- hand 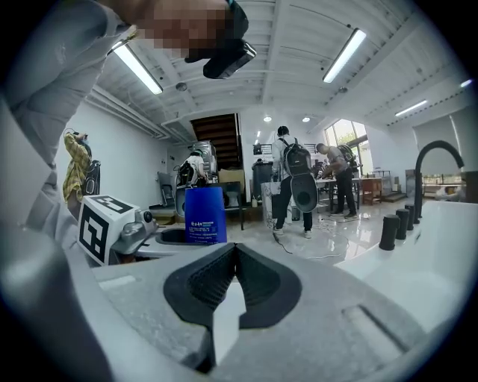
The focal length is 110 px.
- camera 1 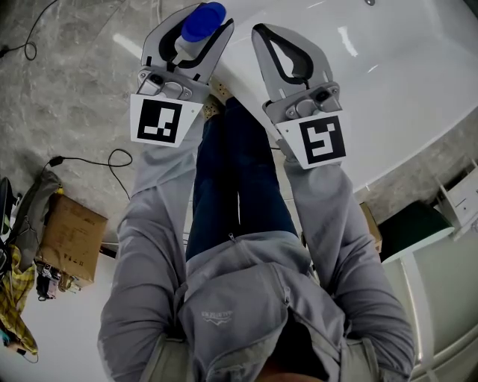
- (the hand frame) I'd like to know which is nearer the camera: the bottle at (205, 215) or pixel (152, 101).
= bottle at (205, 215)
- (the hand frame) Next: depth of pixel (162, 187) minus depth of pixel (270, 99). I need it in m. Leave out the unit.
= 0.79
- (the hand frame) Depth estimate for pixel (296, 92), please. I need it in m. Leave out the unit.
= 2.03
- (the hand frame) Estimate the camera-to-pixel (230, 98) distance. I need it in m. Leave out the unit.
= 2.29
